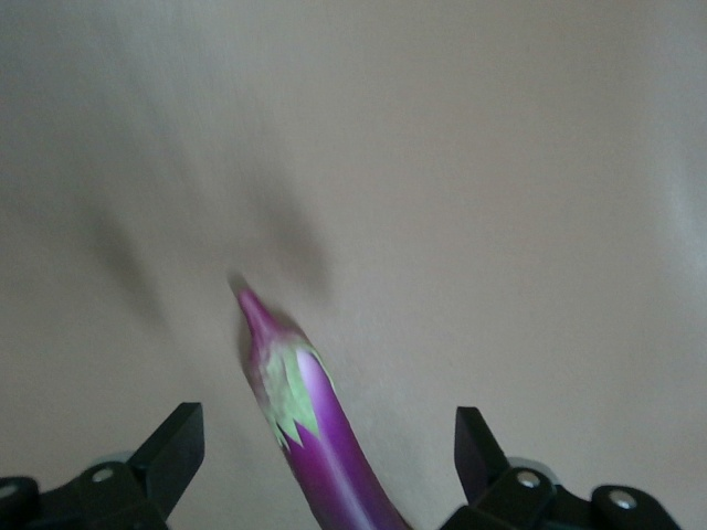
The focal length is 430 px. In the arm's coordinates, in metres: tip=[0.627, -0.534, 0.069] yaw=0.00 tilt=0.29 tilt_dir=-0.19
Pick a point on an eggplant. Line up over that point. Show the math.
Eggplant: at (331, 442)
Where the gripper would land: (310, 389)
Offset right in the image ≈ 0.010 m
Offset up in the image ≈ -0.029 m
Image right, in the arm's axes = (cos(yaw), sin(yaw)) = (cos(0.00), sin(0.00)) = (1.000, 0.000)
Image up, in the arm's axes = (-sin(yaw), cos(yaw)) = (0.000, 1.000)
Move = offset right · image right + offset up · image up = 0.010 · (1.000, 0.000) + (-0.029) · (0.000, 1.000) = (0.010, -0.029) m
Goal = tip + move = (0.627, -0.534) + (0.010, -0.029) = (0.637, -0.563) m
Length of the move = √(0.010² + (-0.029)²) = 0.031 m
Lined up to begin with (within 0.02 m)? 0.031 ≥ 0.02, so no
